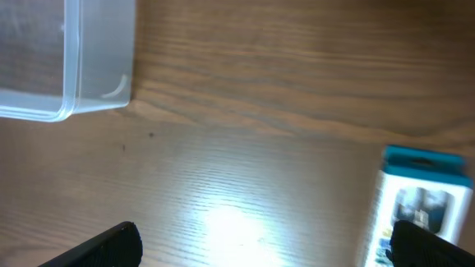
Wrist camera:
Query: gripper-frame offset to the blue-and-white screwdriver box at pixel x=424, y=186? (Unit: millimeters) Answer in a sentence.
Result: Using the gripper's own axes, the move from the fingertips to the blue-and-white screwdriver box at pixel x=424, y=186 is 156mm to the right, 70mm down and 144mm forward.
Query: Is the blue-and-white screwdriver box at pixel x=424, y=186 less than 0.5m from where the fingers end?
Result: yes
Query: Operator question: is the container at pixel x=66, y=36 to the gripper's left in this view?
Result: yes
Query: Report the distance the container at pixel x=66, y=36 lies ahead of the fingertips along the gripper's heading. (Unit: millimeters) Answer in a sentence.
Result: The remaining forward travel before the fingers are even with the container at pixel x=66, y=36 is 140mm.
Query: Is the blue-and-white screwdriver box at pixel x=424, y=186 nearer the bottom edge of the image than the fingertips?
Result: No.
